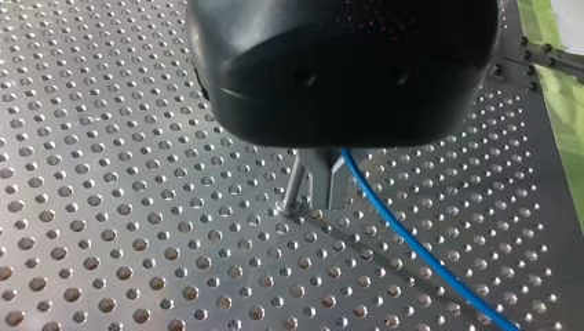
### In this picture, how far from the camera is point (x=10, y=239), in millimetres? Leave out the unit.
246

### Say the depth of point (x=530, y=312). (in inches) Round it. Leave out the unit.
11

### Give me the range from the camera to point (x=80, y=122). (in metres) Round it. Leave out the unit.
0.31

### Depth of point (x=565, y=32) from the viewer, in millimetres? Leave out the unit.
534

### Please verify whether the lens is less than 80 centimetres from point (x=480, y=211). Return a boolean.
True

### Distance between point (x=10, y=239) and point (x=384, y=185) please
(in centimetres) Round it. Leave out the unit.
25

